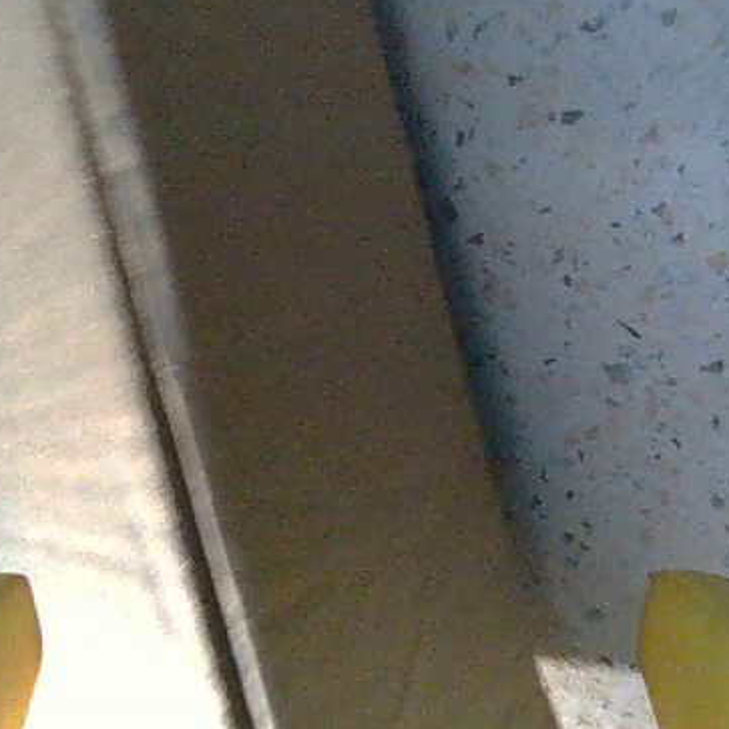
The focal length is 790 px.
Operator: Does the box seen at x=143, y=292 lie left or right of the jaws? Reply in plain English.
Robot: To grasp the box seen at x=143, y=292, the jaws have to slide left.
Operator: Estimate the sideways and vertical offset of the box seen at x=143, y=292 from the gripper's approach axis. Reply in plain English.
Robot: To line the gripper up with the box seen at x=143, y=292 in its own frame, it should move 0.024 m left and 0.032 m up.
